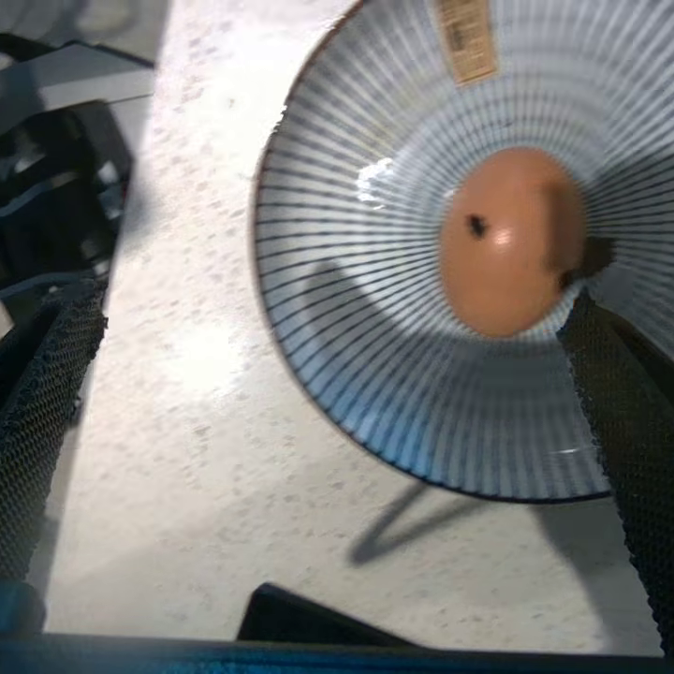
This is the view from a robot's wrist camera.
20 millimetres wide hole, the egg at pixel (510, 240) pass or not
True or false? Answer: False
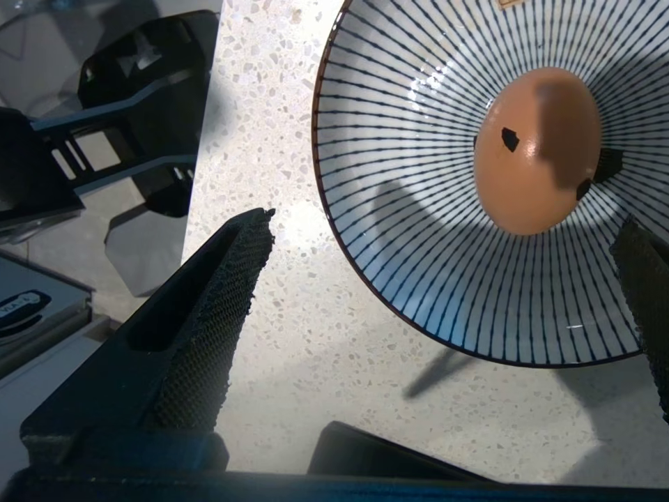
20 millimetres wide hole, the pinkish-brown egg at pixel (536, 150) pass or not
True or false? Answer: False
